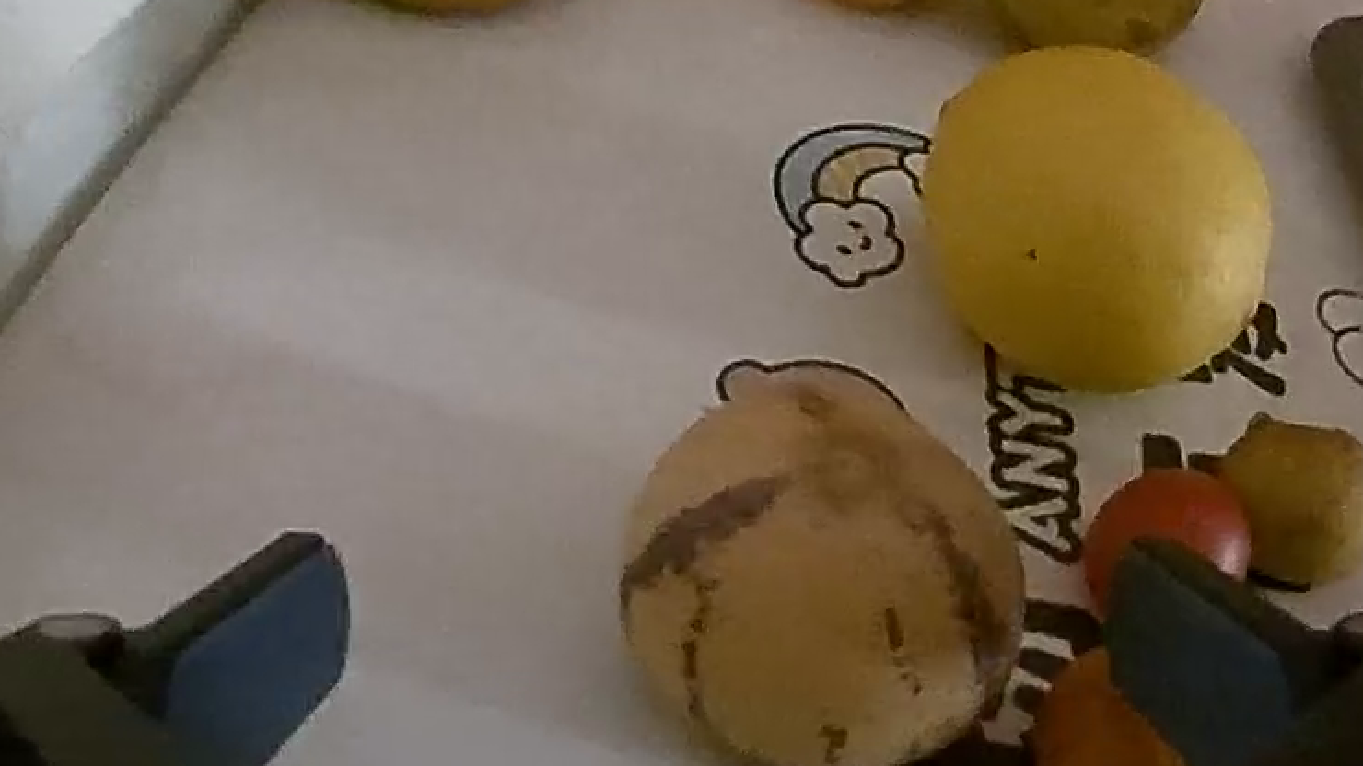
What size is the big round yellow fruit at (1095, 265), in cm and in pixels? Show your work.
True span ≈ 5.5 cm
Endpoints: (1095, 46), (1095, 389)
Span in pixels = 389 - 46 = 343 px
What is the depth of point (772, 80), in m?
0.287
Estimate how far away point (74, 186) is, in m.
0.219
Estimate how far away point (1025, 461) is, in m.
0.213
